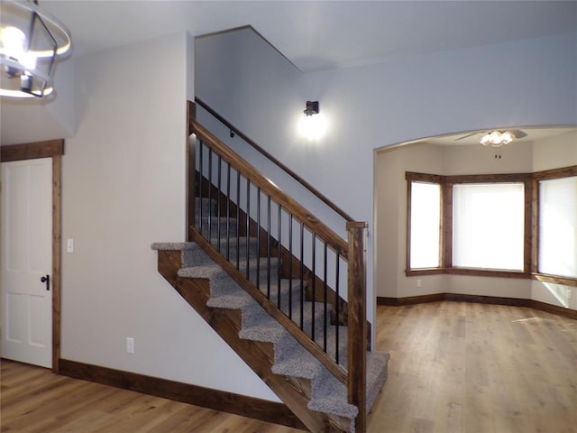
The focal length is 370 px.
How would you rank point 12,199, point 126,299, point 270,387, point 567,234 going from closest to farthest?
point 270,387
point 126,299
point 12,199
point 567,234

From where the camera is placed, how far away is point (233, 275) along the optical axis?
281cm

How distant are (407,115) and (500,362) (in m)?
2.65

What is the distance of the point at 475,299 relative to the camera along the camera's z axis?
21.4ft

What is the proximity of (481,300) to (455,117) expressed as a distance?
14.7ft

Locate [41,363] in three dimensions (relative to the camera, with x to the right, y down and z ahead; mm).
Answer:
(-2396, 1419, 3572)

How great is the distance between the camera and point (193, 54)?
3.04 metres

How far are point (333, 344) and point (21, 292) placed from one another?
10.3 feet

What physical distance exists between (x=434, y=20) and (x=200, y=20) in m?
1.73

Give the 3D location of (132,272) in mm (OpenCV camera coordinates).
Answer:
(-1304, 473, 3094)

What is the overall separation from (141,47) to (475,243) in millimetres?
6139

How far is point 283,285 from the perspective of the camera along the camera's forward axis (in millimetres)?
3334

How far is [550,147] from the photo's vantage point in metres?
5.94

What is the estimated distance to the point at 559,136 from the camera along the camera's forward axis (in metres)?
5.80

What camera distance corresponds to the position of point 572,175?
18.1ft

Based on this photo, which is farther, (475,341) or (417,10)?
(475,341)

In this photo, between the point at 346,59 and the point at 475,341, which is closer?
the point at 346,59

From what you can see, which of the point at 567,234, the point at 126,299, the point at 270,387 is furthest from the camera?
the point at 567,234

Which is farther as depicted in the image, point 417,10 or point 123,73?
point 123,73

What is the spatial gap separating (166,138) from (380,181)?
4.30 m

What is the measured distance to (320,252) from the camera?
12.1ft

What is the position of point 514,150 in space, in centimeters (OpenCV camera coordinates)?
(388, -114, 634)

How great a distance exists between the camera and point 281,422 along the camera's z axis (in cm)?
255
